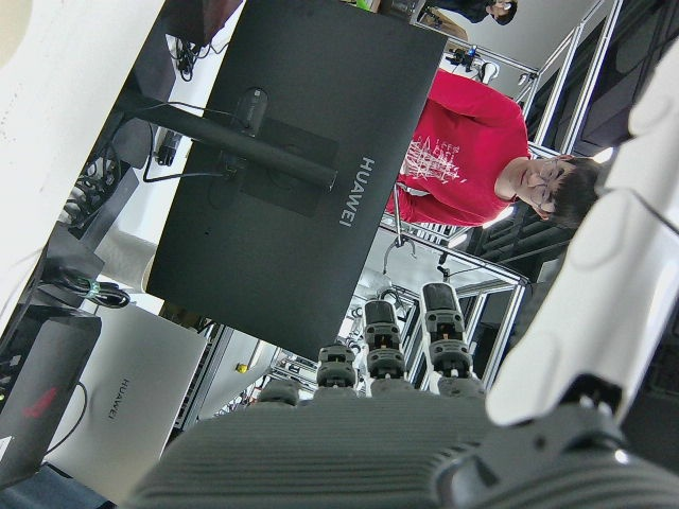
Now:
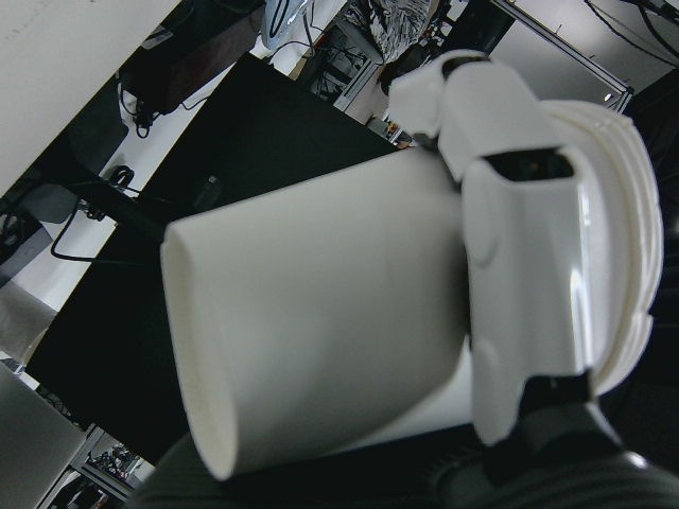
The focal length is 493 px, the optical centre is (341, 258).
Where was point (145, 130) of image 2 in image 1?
[189, 74]
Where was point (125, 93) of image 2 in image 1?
[168, 38]
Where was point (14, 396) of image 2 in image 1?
[140, 321]
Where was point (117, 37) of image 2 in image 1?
out of view
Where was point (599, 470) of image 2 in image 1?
on the gripper
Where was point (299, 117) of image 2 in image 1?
[317, 19]
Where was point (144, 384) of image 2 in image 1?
[244, 277]
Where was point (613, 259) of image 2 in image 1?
out of view
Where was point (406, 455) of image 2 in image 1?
out of view
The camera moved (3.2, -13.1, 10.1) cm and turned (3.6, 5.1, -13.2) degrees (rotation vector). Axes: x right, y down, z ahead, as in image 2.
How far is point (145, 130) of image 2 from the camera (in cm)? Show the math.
Same point in image 1: (189, 74)
Lens distortion: small
Corrected for the turn = (189, 74) rotated by (-3.6, -5.1, 13.2) degrees = (187, 69)
Disparity in y = 69 - 130 = -61 px
Pixels from centre = 69 - 258 = -189 px
Depth = (focal length * move down - pixels from centre * move ahead) / disparity = (493 * (-13.1) - (-189) * 10.1) / (-61) = (-6458.3 - (-1908.9)) / (-61) = -4549.4 / (-61) = 74.6 cm
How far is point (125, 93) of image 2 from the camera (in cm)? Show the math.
Same point in image 1: (168, 38)
Lens distortion: small
Corrected for the turn = (168, 38) rotated by (-3.6, -5.1, 13.2) degrees = (175, 29)
Disparity in y = 29 - 93 = -64 px
Pixels from centre = 29 - 258 = -229 px
Depth = (focal length * move down - pixels from centre * move ahead) / disparity = (493 * (-13.1) - (-229) * 10.1) / (-64) = (-6458.3 - (-2312.9)) / (-64) = -4145.4 / (-64) = 64.8 cm
